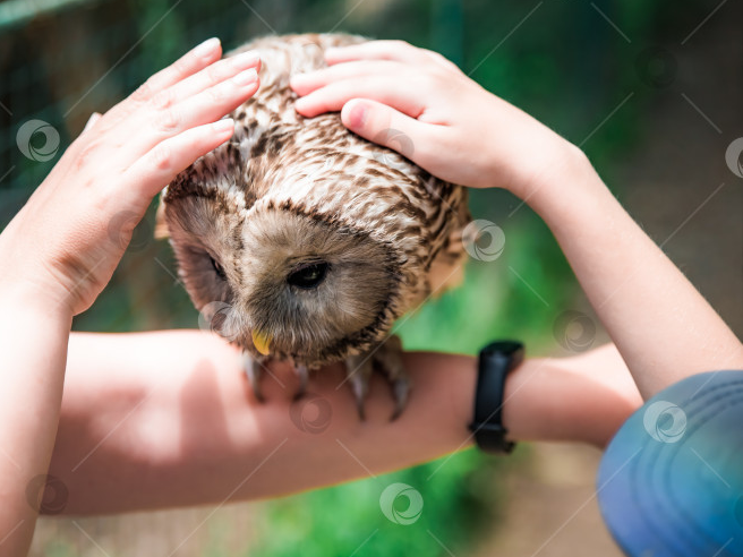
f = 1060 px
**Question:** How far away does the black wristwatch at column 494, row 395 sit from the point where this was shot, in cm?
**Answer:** 58.7 centimetres.

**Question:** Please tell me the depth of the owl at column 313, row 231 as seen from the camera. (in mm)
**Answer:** 494 millimetres.

